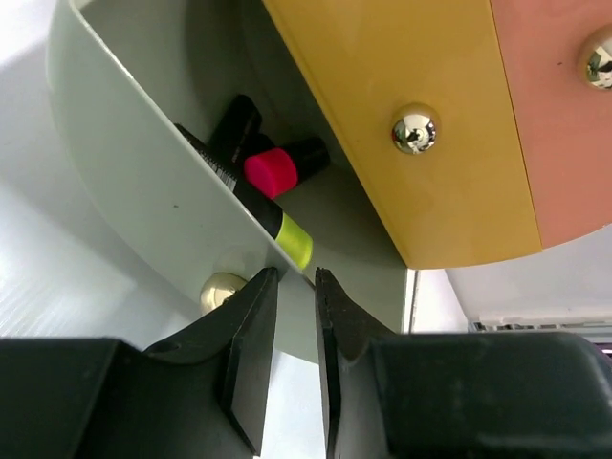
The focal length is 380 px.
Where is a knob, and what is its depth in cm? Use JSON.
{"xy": [415, 129], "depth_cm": 16.3}
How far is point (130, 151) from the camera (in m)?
0.12
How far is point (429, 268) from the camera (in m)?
0.25
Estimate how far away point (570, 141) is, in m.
0.16
